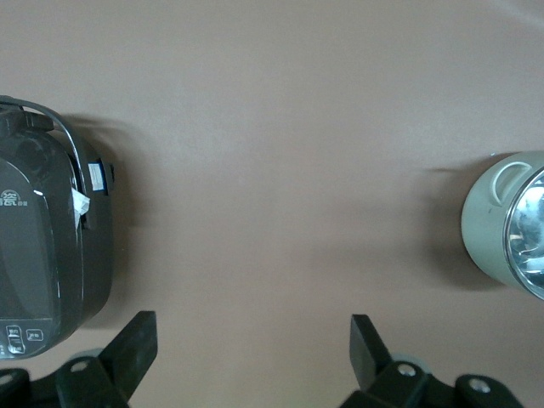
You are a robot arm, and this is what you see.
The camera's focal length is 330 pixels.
Find the distance between the spot at pixel (272, 71) and the camera. Give it in inches. Leave out the unit. 23.4
Report the depth value at the spot at pixel (156, 229). Give it in inches. Leave out the unit. 25.0
How far away does the spot at pixel (282, 392) sit from the point where this was shot in inches? Leave out the unit. 26.6
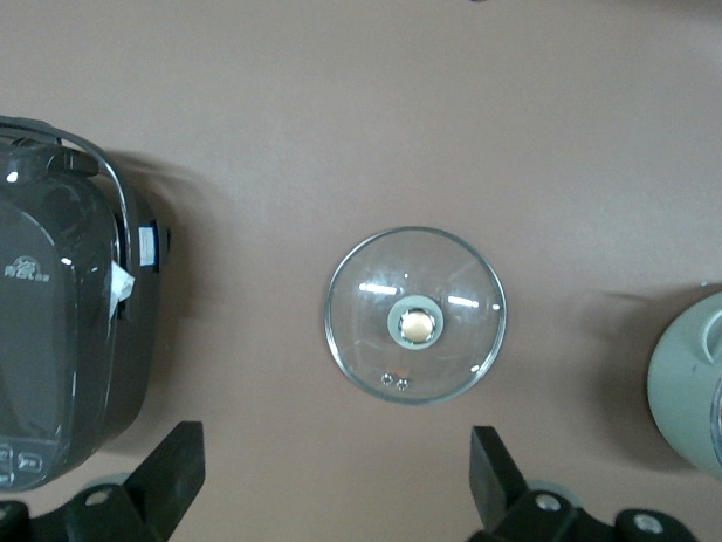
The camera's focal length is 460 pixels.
Find the distance between the spot at pixel (46, 180) and the camera. Give it in inches. Leave out the unit. 17.4
Report the depth value at the spot at pixel (638, 345). Give it in inches. Leave out the unit. 23.5
How far away does the spot at pixel (56, 29) sit from the point where this was shot in inches? Leave out the unit. 23.6
